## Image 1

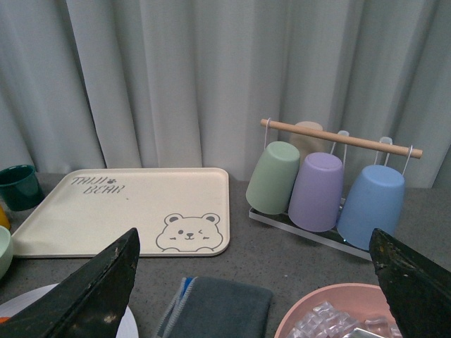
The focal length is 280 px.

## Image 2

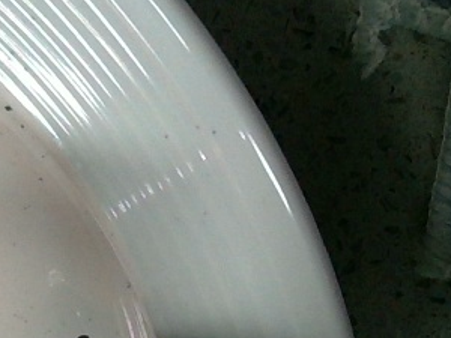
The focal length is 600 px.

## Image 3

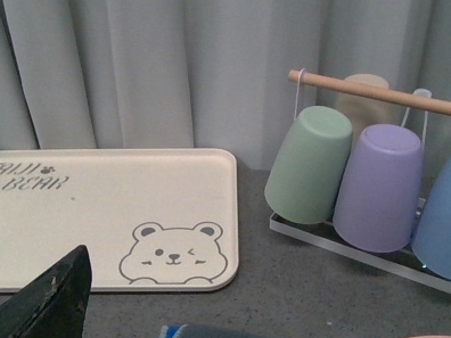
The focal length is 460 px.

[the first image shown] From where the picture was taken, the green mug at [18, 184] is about 21.3 inches away.
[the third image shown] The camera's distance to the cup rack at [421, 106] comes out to 17.5 inches.
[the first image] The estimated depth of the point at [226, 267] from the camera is 17.2 inches.
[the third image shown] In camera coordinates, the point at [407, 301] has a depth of 17.6 inches.
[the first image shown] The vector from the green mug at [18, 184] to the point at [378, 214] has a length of 24.8 inches.
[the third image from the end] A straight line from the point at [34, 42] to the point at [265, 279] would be 22.9 inches long.
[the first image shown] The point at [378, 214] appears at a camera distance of 14.6 inches.
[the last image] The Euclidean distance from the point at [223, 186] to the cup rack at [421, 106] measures 10.8 inches.
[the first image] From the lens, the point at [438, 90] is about 21.2 inches away.
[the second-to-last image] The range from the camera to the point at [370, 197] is 3.9 inches.
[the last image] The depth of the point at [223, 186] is 24.1 inches.
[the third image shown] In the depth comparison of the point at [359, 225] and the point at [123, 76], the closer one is the point at [359, 225].
